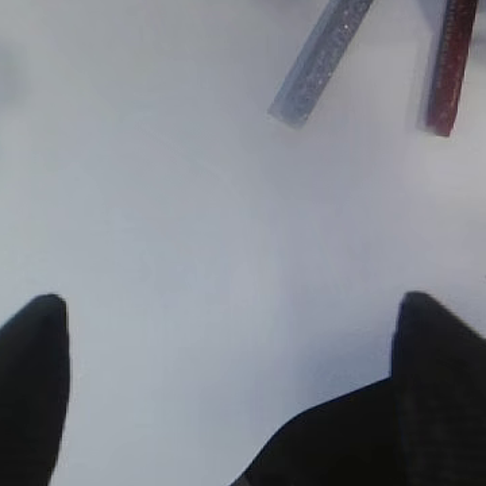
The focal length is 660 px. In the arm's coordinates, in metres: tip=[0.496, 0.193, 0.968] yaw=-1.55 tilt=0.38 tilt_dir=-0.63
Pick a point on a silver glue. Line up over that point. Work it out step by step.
Silver glue: at (350, 4)
Where the gripper would land: (127, 201)
Error right in the picture ≈ 0.109 m
Error up in the picture ≈ 0.097 m
Picture right, in the arm's axes = (cos(yaw), sin(yaw)) = (cos(-1.55), sin(-1.55)) = (0.021, -1.000)
Picture up, in the arm's axes = (-sin(yaw), cos(yaw)) = (1.000, 0.021)
Move = error right · picture right + error up · picture up = 0.109 · (0.021, -1.000) + 0.097 · (1.000, 0.021) = (0.099, -0.107) m
Target = tip + move = (0.496, 0.193) + (0.099, -0.107) = (0.595, 0.086) m
Distance to move = √(0.099² + (-0.107)²) = 0.146 m
Lined up before the move (within 0.02 m)? 0.146 ≥ 0.02, so no
